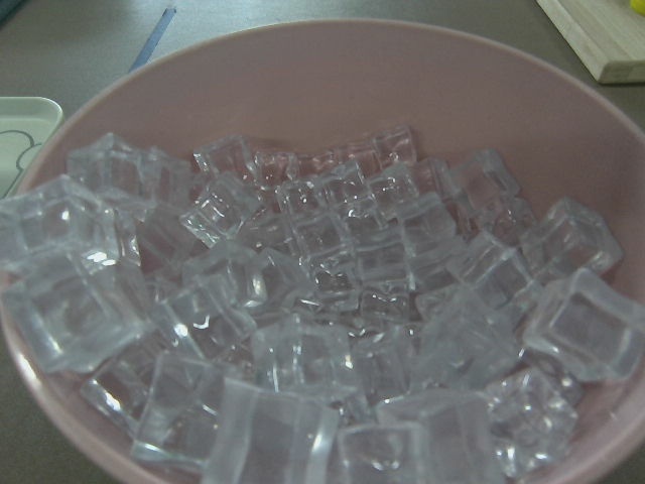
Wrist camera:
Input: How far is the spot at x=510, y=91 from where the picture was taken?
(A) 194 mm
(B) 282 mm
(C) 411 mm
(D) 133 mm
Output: (A)
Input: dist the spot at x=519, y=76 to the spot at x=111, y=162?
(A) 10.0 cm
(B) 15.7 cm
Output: (B)
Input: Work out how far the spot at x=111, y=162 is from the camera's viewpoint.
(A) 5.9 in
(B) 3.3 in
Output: (A)
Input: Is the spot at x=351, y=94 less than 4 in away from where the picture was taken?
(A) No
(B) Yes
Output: (A)
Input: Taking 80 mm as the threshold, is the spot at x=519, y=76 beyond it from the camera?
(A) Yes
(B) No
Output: (A)
